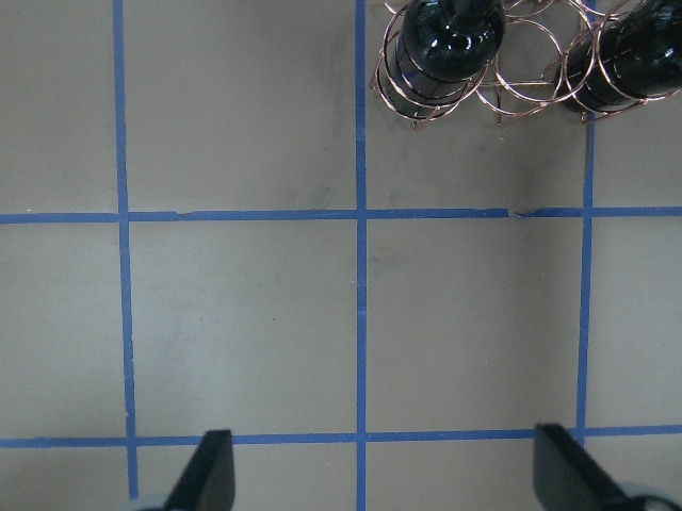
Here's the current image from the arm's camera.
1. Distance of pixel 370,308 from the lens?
52.4 centimeters.
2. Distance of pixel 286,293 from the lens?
52.1 centimeters.
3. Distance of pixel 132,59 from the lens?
49.6 centimeters.
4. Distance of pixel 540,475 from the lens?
14.0 centimeters.
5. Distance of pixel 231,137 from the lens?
50.6 centimeters.
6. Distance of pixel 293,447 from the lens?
53.5 centimeters.
